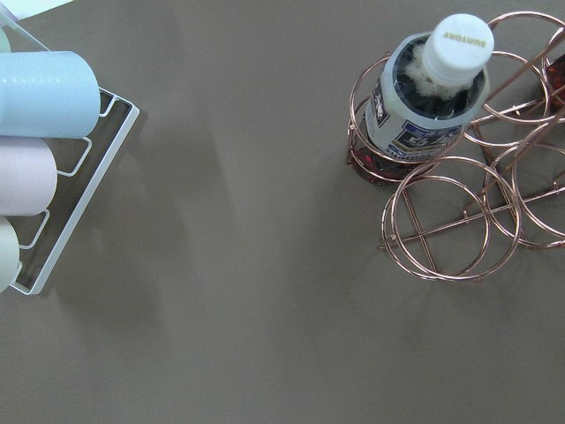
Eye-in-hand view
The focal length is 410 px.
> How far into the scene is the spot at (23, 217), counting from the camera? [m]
Its depth is about 0.448 m.
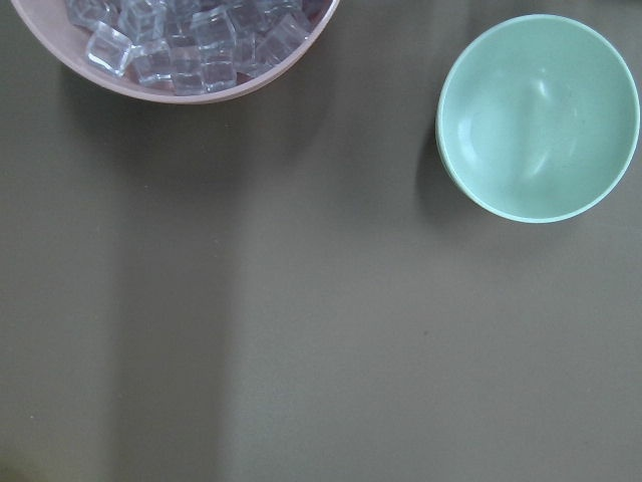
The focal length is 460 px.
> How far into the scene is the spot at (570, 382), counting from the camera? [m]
Its depth is about 0.371 m.
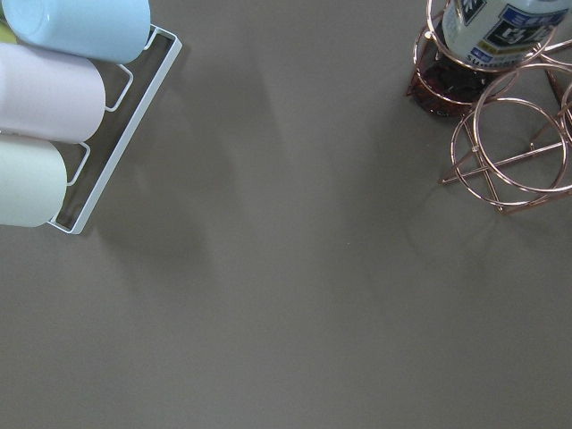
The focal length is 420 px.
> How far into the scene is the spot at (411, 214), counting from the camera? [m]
Its depth is about 0.386 m.
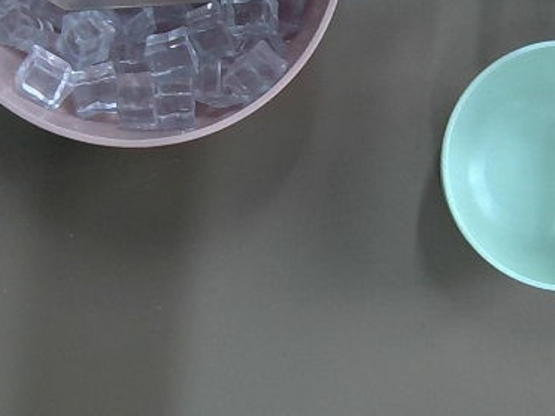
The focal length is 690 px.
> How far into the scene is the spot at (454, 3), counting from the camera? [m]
Its depth is about 0.421 m.
